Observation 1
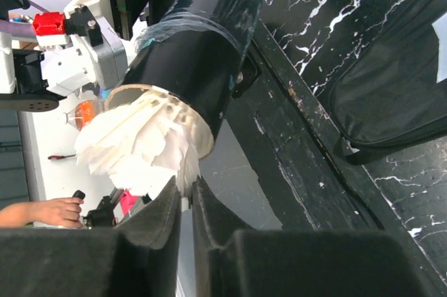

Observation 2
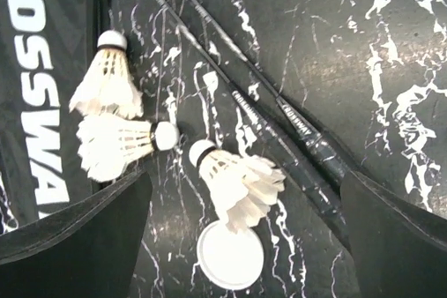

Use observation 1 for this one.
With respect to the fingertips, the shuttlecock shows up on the left side of the frame.
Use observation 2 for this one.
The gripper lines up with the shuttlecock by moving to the left.
